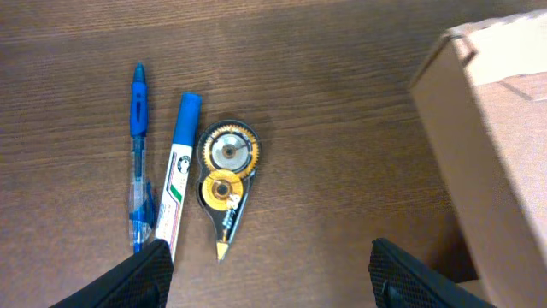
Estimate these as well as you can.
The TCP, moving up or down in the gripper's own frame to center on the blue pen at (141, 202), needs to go 47 millimeters down.
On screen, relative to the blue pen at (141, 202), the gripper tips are lower.
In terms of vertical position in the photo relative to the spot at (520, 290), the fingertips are further up.
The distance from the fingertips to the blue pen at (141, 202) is 141 millimeters.
